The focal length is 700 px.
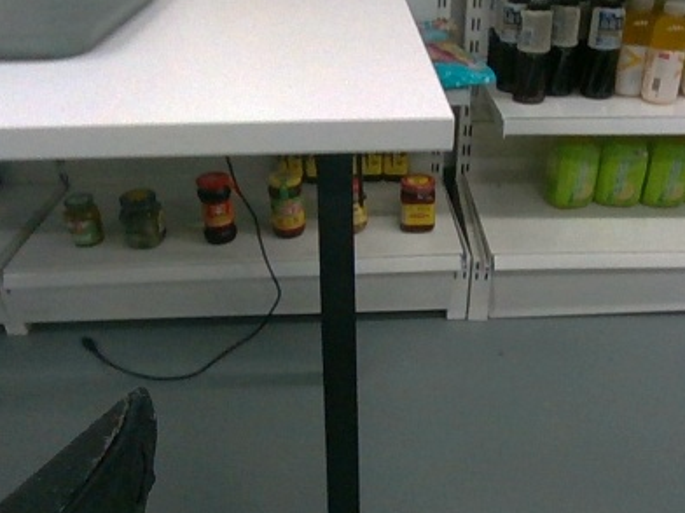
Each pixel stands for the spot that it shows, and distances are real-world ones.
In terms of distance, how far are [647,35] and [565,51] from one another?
0.154m

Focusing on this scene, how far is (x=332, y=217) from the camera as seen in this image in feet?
2.167

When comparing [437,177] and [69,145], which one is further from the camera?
[437,177]

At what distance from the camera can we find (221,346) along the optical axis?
1421 millimetres

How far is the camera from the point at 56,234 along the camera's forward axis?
4.896 ft

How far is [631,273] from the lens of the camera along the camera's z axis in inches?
54.50

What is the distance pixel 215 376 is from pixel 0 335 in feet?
1.582

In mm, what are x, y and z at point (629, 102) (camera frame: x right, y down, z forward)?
(559, -302, 1332)

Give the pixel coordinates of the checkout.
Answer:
[275, 42]

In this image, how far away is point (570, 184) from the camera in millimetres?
1470

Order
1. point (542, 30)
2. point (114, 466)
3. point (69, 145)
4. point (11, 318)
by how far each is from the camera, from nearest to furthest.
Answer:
1. point (114, 466)
2. point (69, 145)
3. point (542, 30)
4. point (11, 318)

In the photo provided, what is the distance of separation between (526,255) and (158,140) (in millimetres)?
1029

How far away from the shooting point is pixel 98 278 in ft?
4.526

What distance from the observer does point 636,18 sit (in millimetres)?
1294

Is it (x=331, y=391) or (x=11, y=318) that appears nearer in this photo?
(x=331, y=391)

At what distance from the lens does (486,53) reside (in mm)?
1555

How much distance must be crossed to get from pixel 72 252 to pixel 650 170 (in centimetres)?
121.4

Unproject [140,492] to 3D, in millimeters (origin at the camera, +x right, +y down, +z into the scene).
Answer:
(-27, 32, 96)
